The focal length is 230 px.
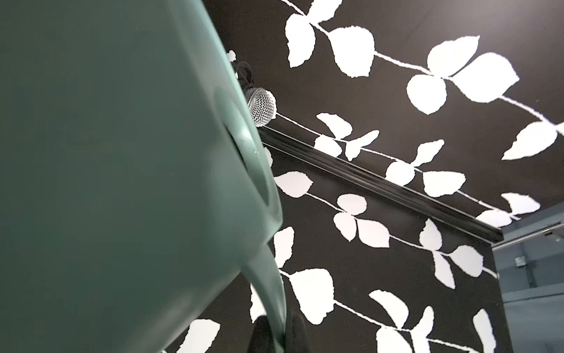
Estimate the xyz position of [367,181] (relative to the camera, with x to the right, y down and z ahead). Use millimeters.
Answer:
(240, 14, 669)

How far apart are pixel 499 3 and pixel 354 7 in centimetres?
20.2

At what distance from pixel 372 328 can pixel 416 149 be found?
38.9cm

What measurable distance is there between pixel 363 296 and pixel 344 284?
0.05 metres

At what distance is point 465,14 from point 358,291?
1.634ft

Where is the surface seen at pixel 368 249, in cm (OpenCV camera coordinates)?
(21.0, 16.8, 56.9)

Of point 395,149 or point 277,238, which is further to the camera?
point 395,149

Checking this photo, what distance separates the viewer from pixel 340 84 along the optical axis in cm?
52.3

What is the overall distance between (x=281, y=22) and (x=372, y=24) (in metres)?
0.17

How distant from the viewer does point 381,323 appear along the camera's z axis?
0.48 meters

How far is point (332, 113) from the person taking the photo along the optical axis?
0.58 meters

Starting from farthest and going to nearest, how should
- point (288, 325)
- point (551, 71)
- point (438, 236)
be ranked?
point (438, 236)
point (551, 71)
point (288, 325)

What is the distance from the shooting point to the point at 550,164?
19.64 inches

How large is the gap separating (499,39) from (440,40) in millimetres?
79

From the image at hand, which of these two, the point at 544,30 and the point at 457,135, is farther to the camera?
the point at 457,135

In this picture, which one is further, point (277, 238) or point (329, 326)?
point (277, 238)

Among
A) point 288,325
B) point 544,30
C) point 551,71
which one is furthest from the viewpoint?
point 551,71

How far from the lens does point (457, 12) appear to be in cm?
38.2

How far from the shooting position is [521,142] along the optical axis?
19.14 inches

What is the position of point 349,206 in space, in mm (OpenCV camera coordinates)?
(180, 77, 629)

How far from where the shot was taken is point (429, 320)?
51.0 centimetres

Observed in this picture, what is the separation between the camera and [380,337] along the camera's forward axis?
467mm

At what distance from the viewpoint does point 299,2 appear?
1.445ft
